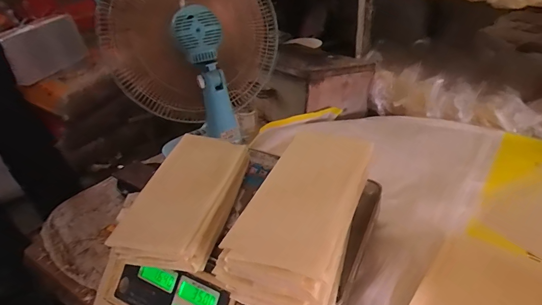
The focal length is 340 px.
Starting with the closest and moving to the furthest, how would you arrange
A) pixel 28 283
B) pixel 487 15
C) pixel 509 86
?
1. pixel 509 86
2. pixel 28 283
3. pixel 487 15

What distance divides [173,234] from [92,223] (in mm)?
421

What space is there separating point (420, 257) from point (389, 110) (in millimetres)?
567

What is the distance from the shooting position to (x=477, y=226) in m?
0.56

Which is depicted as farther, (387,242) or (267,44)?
(267,44)

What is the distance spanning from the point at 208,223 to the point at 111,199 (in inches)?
18.78

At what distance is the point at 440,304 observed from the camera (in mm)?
468

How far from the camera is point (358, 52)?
106.9 centimetres

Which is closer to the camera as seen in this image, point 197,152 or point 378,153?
point 197,152

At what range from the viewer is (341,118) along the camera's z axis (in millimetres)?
965

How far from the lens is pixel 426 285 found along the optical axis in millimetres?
489

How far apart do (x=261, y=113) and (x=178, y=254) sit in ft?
2.59

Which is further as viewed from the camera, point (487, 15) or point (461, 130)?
point (487, 15)

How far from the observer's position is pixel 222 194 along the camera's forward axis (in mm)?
518

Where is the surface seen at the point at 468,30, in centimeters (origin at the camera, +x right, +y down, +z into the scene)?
(65.4, -40.4, 113.4)

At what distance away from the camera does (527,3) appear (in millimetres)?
647

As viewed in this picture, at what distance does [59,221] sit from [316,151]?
64.2cm

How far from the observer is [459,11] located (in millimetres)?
1116

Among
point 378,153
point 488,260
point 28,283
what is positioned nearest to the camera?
point 488,260

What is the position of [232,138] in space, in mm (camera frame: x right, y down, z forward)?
(-90, -33, 813)

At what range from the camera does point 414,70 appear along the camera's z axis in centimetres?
97.4

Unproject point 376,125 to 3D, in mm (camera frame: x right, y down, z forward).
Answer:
(278, -71, 900)

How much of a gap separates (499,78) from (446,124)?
0.18m
